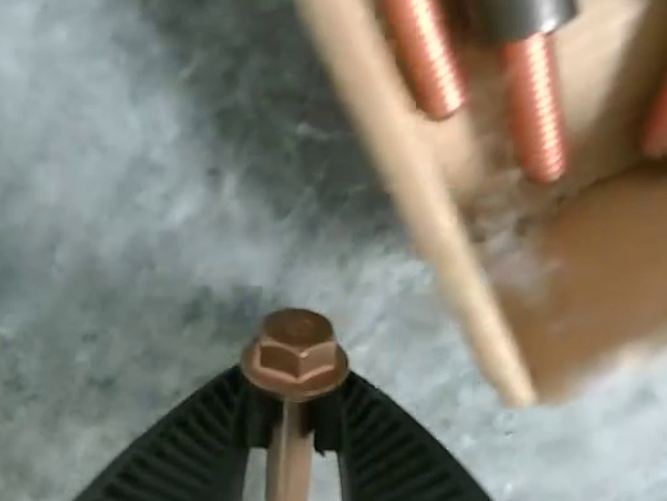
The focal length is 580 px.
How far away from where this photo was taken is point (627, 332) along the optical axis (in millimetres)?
78

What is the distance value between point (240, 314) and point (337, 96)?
0.051 metres

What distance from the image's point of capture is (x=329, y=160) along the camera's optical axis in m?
0.115

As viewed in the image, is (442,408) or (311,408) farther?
(442,408)

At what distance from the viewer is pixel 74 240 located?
12.2cm

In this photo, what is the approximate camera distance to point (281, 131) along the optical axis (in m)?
0.113

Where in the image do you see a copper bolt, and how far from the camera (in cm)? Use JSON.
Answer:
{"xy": [295, 359], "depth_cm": 10.2}

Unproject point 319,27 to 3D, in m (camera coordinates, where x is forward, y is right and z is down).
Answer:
(0.061, -0.001, -0.023)

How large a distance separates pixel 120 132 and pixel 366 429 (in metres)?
0.074

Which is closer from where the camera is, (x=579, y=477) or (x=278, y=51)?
(x=278, y=51)

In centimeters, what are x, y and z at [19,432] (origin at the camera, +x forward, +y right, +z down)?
(14.0, -7.7, 4.5)

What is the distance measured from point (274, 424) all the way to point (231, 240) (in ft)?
0.128

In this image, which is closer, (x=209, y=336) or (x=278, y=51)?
(x=278, y=51)

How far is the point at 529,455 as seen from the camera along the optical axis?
0.463ft

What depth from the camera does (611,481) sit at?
14.4cm

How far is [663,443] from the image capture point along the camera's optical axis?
0.140 meters

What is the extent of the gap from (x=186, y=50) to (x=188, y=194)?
2.7cm

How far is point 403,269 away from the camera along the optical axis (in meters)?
0.124

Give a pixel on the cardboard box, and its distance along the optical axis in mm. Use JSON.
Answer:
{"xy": [416, 203], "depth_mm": 67}
